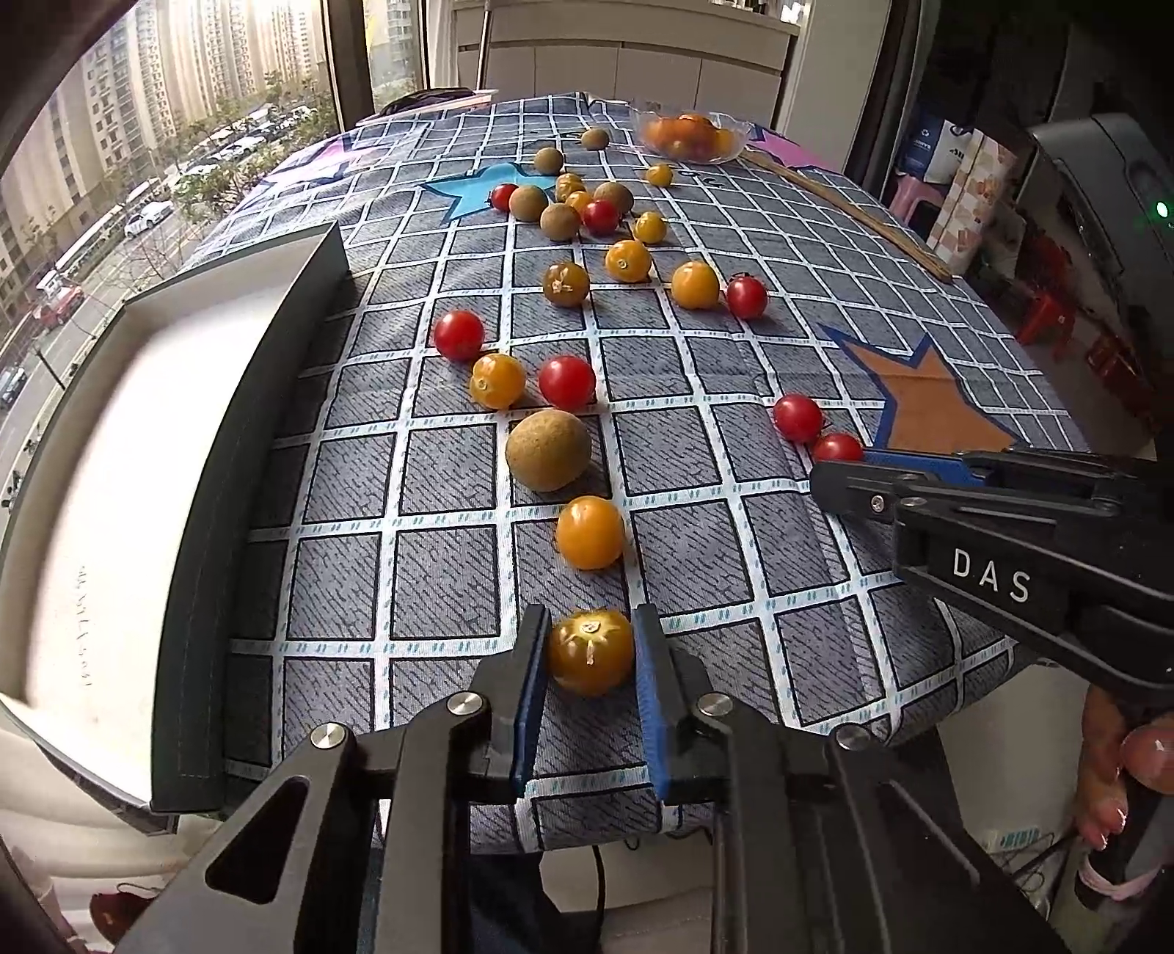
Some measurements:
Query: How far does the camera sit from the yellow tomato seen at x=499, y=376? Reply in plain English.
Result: Approximately 158 mm.
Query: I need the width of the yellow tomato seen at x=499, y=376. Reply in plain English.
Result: Best guess: 20 mm.
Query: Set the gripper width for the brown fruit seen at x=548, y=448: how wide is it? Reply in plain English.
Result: Something like 27 mm.
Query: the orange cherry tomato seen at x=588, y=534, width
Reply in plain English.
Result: It measures about 20 mm.
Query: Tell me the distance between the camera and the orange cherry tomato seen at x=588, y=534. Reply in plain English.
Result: About 128 mm.
